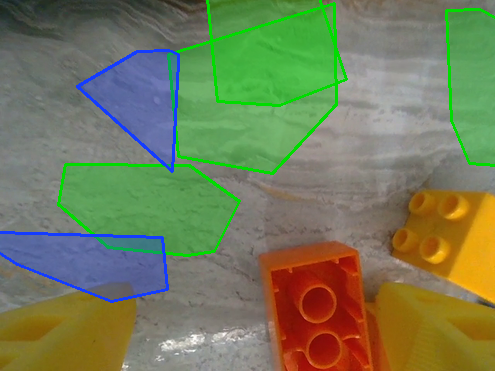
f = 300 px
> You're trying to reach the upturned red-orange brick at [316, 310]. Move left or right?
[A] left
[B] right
[B] right
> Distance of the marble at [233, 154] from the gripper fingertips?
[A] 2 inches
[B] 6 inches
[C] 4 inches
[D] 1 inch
[A] 2 inches
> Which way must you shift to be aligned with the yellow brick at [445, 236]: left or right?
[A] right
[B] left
[A] right
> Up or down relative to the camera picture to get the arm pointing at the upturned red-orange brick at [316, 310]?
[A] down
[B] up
[A] down
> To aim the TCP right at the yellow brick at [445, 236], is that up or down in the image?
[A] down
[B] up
[B] up
